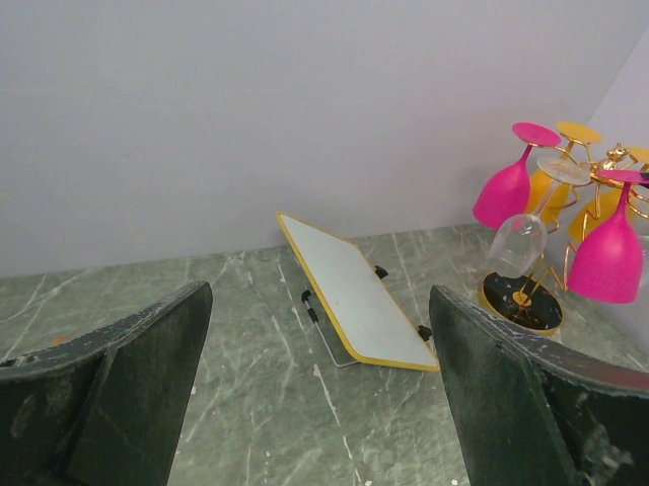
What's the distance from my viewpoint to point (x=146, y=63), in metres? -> 0.503 m.
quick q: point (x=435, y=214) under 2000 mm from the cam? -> Yep.
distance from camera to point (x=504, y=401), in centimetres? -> 9.1 cm.
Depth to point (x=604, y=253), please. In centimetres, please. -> 52.0 cm.
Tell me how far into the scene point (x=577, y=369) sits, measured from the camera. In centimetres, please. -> 7.6 cm.
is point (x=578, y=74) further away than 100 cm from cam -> Nope.
